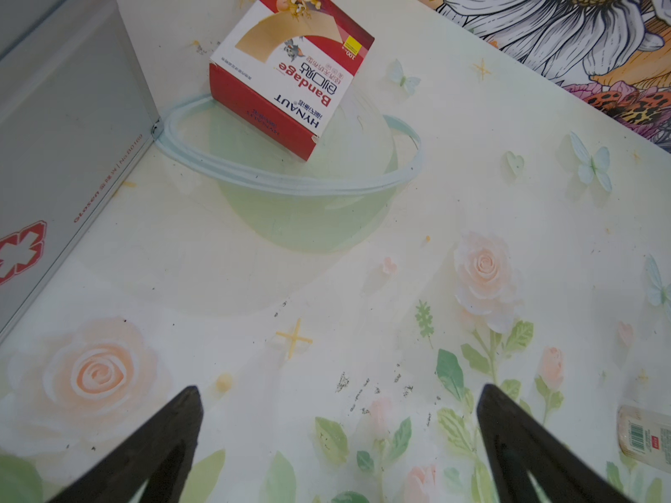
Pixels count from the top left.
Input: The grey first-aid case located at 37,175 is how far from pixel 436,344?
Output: I get 13.0 inches.
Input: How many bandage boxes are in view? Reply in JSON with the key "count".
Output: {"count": 1}
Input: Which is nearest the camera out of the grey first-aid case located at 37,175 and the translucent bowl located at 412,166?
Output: The grey first-aid case is the nearer one.
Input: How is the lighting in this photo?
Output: The lighting is soft and somewhat dim, but the printed patterns are still easy to see.
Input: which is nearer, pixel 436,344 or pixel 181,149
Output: Pixel 181,149 is the nearer one.
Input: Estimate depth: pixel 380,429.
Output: Its depth is about 10.6 inches.
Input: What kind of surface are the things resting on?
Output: They are on a pale surface printed with flowers, leaves and butterflies.
